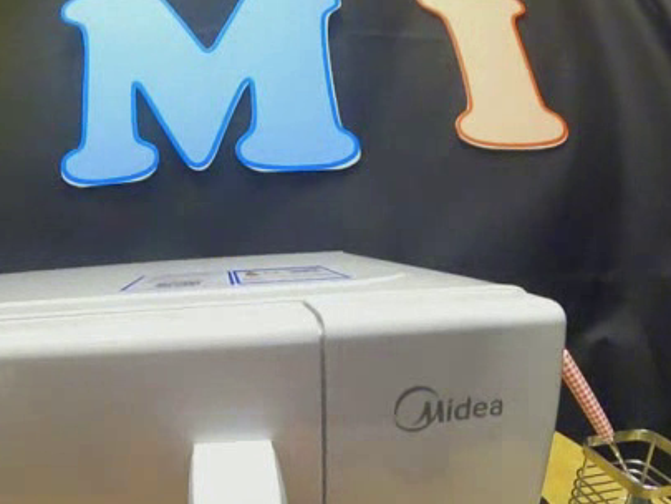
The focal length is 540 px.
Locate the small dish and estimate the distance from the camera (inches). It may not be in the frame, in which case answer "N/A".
N/A
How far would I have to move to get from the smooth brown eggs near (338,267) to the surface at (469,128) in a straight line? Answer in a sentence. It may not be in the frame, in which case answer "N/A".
N/A
